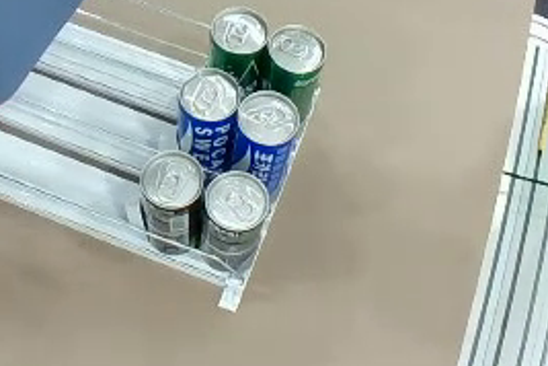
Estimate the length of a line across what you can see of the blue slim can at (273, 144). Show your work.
Real span ≈ 5.0 cm
Edges: (236, 135), (294, 149)
Span in pixels = √((294 - 236)² + (149 - 135)²) = 60 px
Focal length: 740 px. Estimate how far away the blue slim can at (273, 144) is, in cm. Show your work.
Distance = focal length × real span / span in pixels = 740 × 5.0 / 60 = 61.7 cm
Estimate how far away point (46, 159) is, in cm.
71.8
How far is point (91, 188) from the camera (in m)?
0.710
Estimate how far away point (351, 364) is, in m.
0.665
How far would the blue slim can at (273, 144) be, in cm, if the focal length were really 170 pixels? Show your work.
Distance = focal length × real span / span in pixels = 170 × 5.0 / 60 = 14.2 cm
